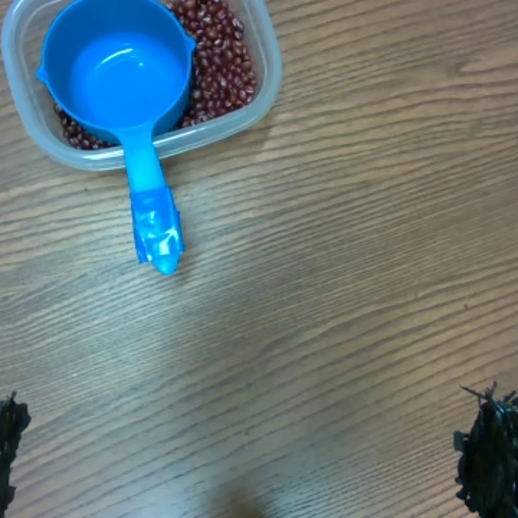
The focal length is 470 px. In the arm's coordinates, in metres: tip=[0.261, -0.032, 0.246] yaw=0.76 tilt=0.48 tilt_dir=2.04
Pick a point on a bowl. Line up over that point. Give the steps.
Bowl: at (13, 41)
Where the gripper would land: (197, 313)
Error right in the image ≈ -0.112 m
Error up in the image ≈ 0.166 m
Image right, in the arm's axes = (cos(yaw), sin(yaw)) = (cos(0.76), sin(0.76)) = (0.725, 0.689)
Image up, in the arm's axes = (-sin(yaw), cos(yaw)) = (-0.689, 0.725)
Move = error right × image right + error up × image up = -0.112 × (0.725, 0.689) + 0.166 × (-0.689, 0.725) = (-0.196, 0.043) m
New position = tip + move = (0.261, -0.032) + (-0.196, 0.043) = (0.065, 0.011) m
Length of the move = √((-0.196)² + 0.043²) = 0.201 m
Lined up before the move (within 0.02 m)? 0.201 ≥ 0.02, so no
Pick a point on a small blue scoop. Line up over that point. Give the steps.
Small blue scoop: at (118, 45)
Where the gripper would land: (197, 313)
Error right in the image ≈ -0.057 m
Error up in the image ≈ 0.187 m
Image right, in the arm's axes = (cos(yaw), sin(yaw)) = (cos(0.76), sin(0.76)) = (0.725, 0.689)
Image up, in the arm's axes = (-sin(yaw), cos(yaw)) = (-0.689, 0.725)
Move = error right × image right + error up × image up = -0.057 × (0.725, 0.689) + 0.187 × (-0.689, 0.725) = (-0.170, 0.096) m
New position = tip + move = (0.261, -0.032) + (-0.170, 0.096) = (0.091, 0.064) m
Length of the move = √((-0.170)² + 0.096²) = 0.195 m
Lined up before the move (within 0.02 m)? 0.195 ≥ 0.02, so no
